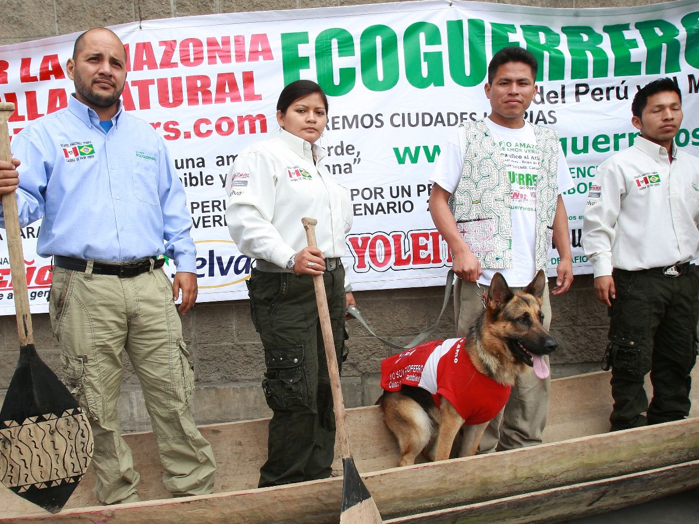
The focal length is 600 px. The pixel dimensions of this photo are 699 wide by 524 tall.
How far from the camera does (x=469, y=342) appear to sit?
310cm

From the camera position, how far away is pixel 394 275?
4.25 meters

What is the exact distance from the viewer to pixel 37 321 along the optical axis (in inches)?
161

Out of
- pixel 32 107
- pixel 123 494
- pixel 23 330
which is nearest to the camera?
pixel 23 330

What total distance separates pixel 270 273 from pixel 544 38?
2.76 metres

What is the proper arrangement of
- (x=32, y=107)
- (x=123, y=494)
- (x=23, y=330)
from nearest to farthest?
(x=23, y=330) < (x=123, y=494) < (x=32, y=107)

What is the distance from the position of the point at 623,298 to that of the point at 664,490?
1065 millimetres

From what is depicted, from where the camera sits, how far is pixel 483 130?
3.29m

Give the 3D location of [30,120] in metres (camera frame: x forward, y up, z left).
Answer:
(3.94, 0.97, 2.18)

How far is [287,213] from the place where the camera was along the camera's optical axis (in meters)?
2.88

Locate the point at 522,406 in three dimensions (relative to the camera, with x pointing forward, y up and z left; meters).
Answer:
(3.43, -0.81, -0.96)

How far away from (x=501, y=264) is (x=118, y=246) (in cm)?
194

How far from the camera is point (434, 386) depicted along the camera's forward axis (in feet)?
10.3

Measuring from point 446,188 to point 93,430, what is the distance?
2174 millimetres

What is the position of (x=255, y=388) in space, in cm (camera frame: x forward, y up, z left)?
(433, -93, 70)

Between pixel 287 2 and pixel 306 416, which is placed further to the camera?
pixel 287 2

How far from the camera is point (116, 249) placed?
8.69 feet

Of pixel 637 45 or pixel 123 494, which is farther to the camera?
pixel 637 45

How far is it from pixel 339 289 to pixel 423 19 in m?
2.18

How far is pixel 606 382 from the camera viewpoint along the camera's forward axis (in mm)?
4138

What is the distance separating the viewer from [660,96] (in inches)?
142

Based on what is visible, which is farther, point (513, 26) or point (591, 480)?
point (513, 26)

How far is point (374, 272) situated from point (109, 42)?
7.47ft
